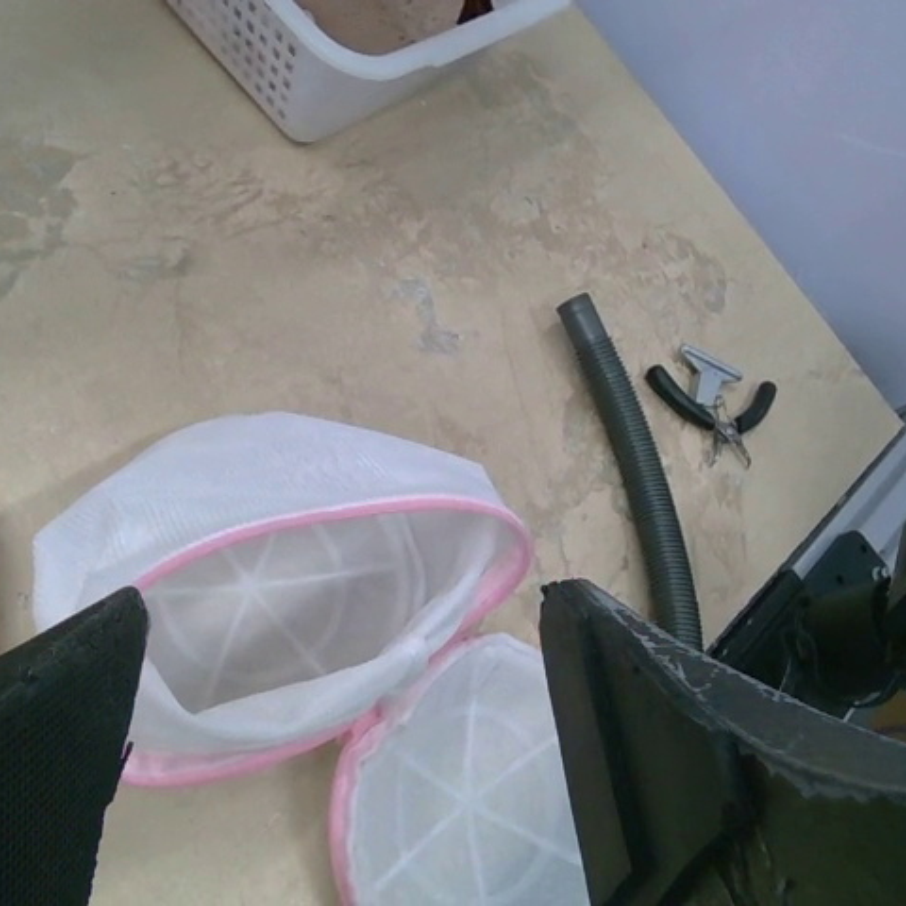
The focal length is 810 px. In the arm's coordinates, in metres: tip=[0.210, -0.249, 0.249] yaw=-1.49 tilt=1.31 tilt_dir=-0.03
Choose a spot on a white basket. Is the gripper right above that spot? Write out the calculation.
White basket: pixel (318, 83)
Spot straight below the gripper: (198, 716)
Gap right in the image ≈ 0.029 m
Gap up in the image ≈ 0.336 m
Image right, in the arm's axes = (cos(yaw), sin(yaw)) = (cos(-1.49), sin(-1.49)) = (0.081, -0.997)
Image up, in the arm's axes = (-sin(yaw), cos(yaw)) = (0.997, 0.081)
Move = gap right × image right + gap up × image up = 0.029 × (0.081, -0.997) + 0.336 × (0.997, 0.081) = (0.337, -0.002) m
Goal = tip + move = (0.210, -0.249) + (0.337, -0.002) = (0.547, -0.251) m
Length of the move = √(0.337² + (-0.002)²) = 0.337 m
Lined up (within 0.02 m)? 0.337 ≥ 0.02, so no
